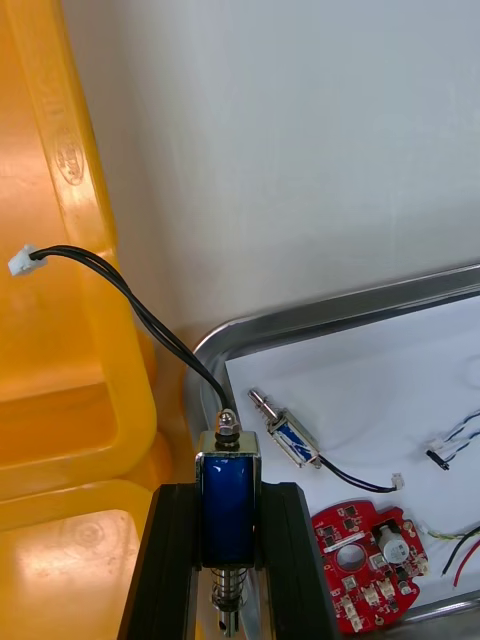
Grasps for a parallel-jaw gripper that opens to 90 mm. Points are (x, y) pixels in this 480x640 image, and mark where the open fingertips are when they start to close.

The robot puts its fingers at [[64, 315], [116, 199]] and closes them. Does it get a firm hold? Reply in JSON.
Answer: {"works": true}

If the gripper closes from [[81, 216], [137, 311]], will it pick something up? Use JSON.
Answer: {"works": true}

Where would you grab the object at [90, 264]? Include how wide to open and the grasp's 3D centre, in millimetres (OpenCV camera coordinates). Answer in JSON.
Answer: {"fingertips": [[82, 297], [116, 226]], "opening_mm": 29, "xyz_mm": [-48, -17, 142]}

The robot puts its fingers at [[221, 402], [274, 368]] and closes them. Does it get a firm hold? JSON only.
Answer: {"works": false, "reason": "misses"}

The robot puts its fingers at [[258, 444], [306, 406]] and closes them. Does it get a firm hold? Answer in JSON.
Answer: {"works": true}

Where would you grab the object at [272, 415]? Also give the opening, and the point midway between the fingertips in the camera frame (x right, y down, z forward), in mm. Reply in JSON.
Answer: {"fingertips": [[270, 460], [319, 417]], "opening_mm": 39, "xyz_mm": [38, 77, 235]}

